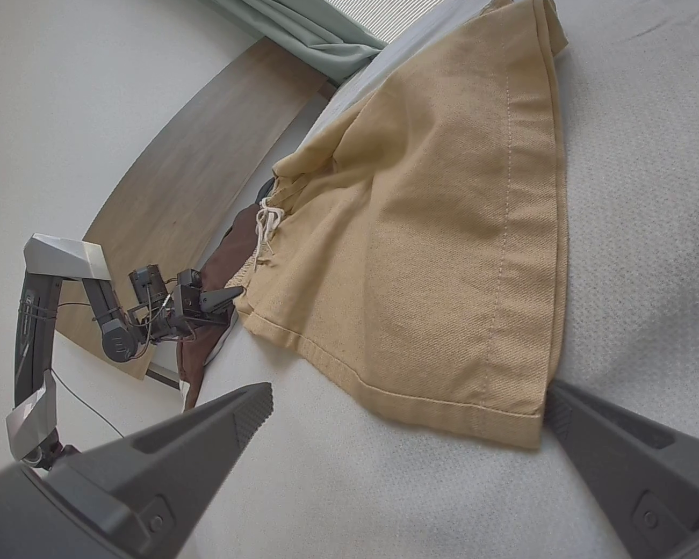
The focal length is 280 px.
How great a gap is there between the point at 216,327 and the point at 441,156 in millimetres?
466

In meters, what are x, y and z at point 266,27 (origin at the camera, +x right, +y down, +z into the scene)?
(-0.417, -1.072, 0.926)

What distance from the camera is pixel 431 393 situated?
3.72 inches

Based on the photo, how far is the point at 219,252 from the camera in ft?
1.859

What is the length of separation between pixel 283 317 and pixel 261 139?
3.508 feet

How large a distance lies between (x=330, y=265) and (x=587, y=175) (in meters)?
0.181

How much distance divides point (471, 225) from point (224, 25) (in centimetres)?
160.1

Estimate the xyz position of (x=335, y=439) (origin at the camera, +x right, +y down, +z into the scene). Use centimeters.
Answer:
(-0.9, 7.9, 13.1)

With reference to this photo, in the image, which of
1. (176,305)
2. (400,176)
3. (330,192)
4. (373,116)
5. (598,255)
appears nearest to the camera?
(598,255)

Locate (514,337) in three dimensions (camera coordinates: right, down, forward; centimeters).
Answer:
(5.2, 2.0, 7.9)

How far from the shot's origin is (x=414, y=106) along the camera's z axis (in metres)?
0.125

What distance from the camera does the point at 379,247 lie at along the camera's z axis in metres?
0.125

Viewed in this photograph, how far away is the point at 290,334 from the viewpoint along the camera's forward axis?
0.215 meters

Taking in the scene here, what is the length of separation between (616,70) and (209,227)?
3.550 feet

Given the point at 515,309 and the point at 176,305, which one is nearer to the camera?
the point at 515,309

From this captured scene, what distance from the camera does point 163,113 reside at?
0.890m

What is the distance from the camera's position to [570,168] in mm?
81

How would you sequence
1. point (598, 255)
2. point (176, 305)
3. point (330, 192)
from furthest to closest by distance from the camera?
1. point (176, 305)
2. point (330, 192)
3. point (598, 255)

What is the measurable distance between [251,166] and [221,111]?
267 millimetres

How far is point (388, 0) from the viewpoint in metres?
0.789

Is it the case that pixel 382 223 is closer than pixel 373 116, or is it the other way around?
pixel 382 223

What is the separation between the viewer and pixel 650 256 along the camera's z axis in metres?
0.048

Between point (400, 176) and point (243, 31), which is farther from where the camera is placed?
point (243, 31)
